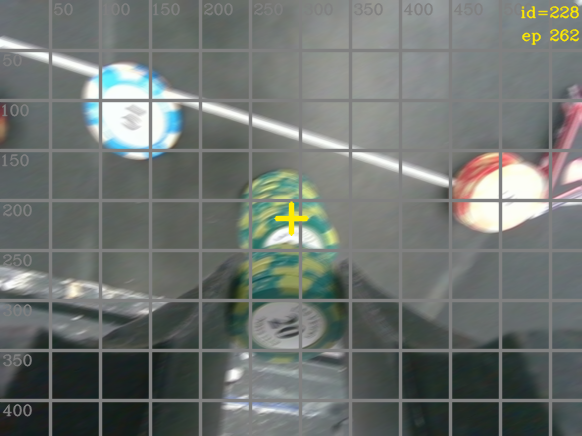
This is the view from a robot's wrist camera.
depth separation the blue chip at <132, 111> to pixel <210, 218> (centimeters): 4.4
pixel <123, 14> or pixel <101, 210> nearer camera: pixel <123, 14>
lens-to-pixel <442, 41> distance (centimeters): 15.9
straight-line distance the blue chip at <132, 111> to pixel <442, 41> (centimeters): 14.3
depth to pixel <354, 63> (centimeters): 16.3
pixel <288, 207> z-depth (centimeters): 15.8
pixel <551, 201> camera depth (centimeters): 20.0
